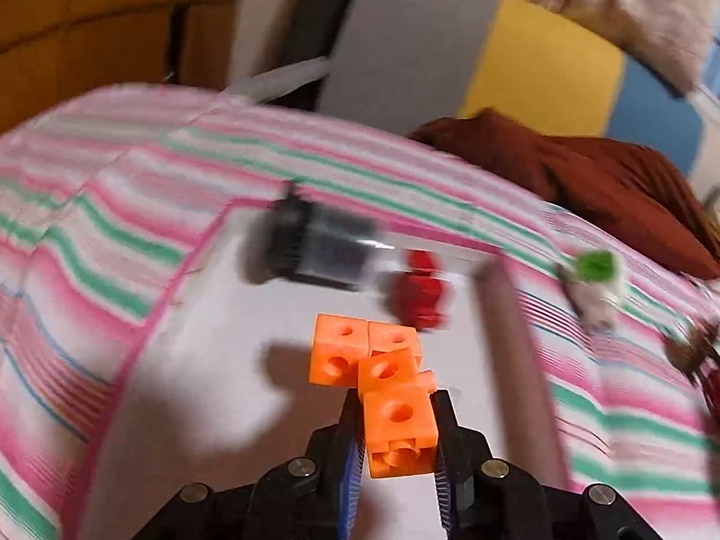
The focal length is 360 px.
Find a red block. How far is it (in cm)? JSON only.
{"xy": [422, 295], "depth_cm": 18.7}
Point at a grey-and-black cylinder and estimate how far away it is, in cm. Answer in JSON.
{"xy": [318, 248], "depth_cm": 18.1}
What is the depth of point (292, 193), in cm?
17.9
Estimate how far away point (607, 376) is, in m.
0.226
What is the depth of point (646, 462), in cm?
17.5
